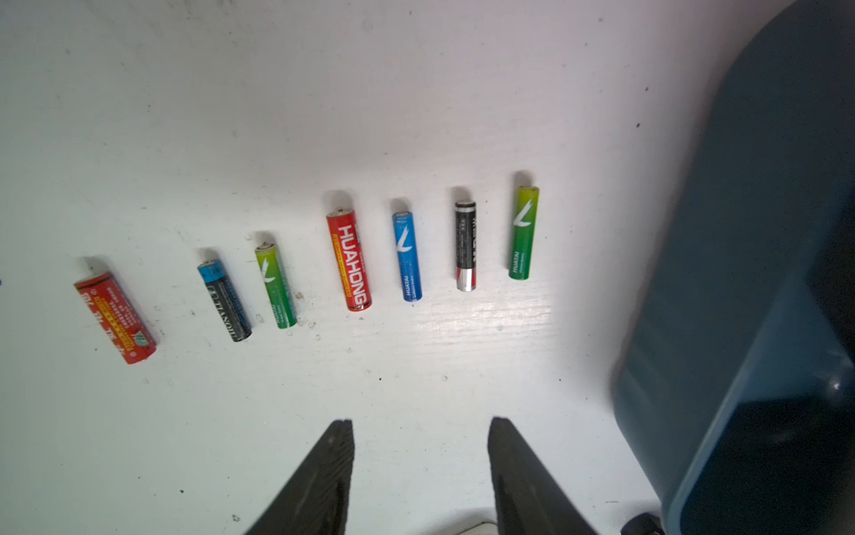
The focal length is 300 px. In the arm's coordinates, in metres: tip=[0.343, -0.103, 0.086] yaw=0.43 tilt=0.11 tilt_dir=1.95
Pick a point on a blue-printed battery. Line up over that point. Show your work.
Blue-printed battery: at (402, 220)
Where the gripper would land: (423, 309)
Offset right in the picture ≈ -0.010 m
Offset up in the picture ≈ 0.050 m
Picture right, in the arm's axes = (cos(yaw), sin(yaw)) = (cos(0.43), sin(0.43)) = (0.909, 0.417)
Picture up, in the arm's axes = (-sin(yaw), cos(yaw)) = (-0.417, 0.909)
Move = offset right × picture right + offset up × picture up = -0.010 × (0.909, 0.417) + 0.050 × (-0.417, 0.909) = (-0.030, 0.041) m
Goal = tip + move = (0.343, -0.103) + (-0.030, 0.041) = (0.313, -0.062) m
Distance to move = √((-0.030)² + 0.041²) = 0.051 m
Already lined up (within 0.02 m)? 0.051 ≥ 0.02, so no
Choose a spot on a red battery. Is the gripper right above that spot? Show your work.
Red battery: at (99, 290)
Where the gripper would land: (423, 309)
Offset right in the picture ≈ -0.165 m
Offset up in the picture ≈ 0.016 m
Picture right, in the arm's axes = (cos(yaw), sin(yaw)) = (cos(0.43), sin(0.43)) = (0.909, 0.417)
Picture up, in the arm's axes = (-sin(yaw), cos(yaw)) = (-0.417, 0.909)
Move = offset right × picture right + offset up × picture up = -0.165 × (0.909, 0.417) + 0.016 × (-0.417, 0.909) = (-0.157, -0.054) m
Goal = tip + move = (0.343, -0.103) + (-0.157, -0.054) = (0.186, -0.157) m
Distance to move = √((-0.157)² + (-0.054)²) = 0.166 m
Lined up (within 0.02 m)? 0.166 ≥ 0.02, so no
